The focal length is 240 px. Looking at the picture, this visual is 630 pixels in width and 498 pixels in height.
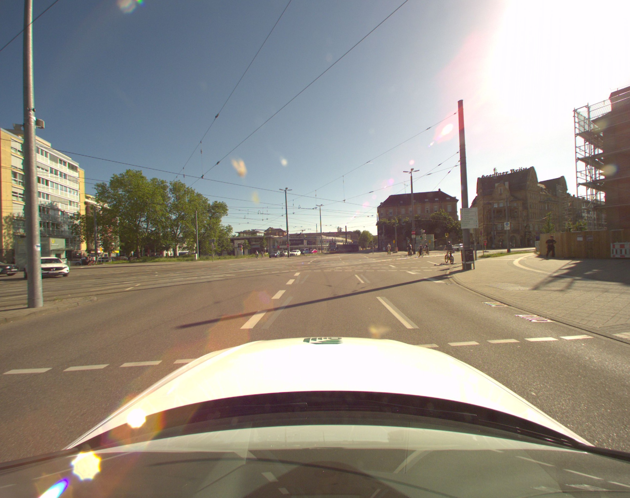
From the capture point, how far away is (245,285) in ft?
34.2

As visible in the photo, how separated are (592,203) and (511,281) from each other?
17177 mm

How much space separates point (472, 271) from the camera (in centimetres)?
1338

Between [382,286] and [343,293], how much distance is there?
2101 millimetres

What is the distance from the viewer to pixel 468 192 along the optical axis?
1457 centimetres

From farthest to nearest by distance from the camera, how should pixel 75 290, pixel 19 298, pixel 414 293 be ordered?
1. pixel 75 290
2. pixel 19 298
3. pixel 414 293

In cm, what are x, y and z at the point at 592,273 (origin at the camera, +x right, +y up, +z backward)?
(1149, -107, -992)

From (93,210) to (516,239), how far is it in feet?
361

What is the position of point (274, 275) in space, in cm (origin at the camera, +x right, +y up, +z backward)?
(-264, -164, -1397)

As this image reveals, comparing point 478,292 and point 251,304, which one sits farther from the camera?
point 478,292

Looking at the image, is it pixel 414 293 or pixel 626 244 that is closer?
pixel 414 293

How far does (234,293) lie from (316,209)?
1630 cm

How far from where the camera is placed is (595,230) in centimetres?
1693

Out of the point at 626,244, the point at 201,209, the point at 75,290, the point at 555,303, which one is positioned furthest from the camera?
the point at 201,209

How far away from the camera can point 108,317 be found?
19.0 ft

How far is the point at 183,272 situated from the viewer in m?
18.5

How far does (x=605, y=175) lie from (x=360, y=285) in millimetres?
24094

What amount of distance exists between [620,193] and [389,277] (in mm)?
21402

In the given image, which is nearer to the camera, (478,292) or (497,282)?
(478,292)

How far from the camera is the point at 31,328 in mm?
5014

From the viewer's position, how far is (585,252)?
17.4 meters

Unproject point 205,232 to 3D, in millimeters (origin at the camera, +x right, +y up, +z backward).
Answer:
(-30669, 3975, -63732)

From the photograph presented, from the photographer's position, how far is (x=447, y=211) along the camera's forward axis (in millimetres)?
76690
